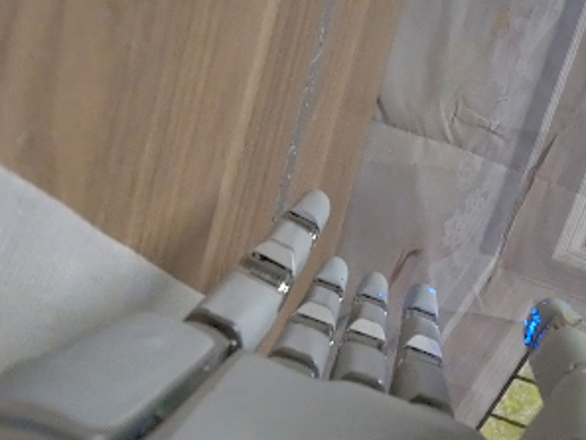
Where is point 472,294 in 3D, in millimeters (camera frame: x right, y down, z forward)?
(218, 82, 495)

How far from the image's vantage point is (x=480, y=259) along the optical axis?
1.619 ft

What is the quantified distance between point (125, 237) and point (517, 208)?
1.483 ft

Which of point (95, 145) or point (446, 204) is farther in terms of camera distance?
point (446, 204)

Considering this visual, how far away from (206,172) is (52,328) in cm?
8.5

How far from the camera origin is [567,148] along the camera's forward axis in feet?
1.524

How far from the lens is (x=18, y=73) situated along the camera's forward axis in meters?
0.115

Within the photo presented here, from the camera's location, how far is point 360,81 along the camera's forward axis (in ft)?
1.405

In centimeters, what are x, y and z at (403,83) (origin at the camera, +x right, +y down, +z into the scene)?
(13.7, -15.1, 53.7)

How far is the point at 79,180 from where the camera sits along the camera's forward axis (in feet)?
0.454

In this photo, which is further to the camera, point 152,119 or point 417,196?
point 417,196

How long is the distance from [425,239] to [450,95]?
6.31 inches

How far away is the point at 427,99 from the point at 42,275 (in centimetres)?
47.8

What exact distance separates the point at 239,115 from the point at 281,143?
0.062 meters

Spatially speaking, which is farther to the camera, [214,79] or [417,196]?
[417,196]

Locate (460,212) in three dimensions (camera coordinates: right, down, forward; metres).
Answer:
(0.202, -0.010, 0.502)

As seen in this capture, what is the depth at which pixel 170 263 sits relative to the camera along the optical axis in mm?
192

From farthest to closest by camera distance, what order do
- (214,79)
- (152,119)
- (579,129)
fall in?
(579,129)
(214,79)
(152,119)

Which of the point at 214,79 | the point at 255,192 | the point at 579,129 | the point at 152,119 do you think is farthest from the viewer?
the point at 579,129

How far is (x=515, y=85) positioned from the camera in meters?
0.487

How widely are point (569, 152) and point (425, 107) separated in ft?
0.576

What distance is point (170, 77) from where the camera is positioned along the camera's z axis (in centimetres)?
16.4

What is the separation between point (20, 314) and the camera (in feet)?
0.421
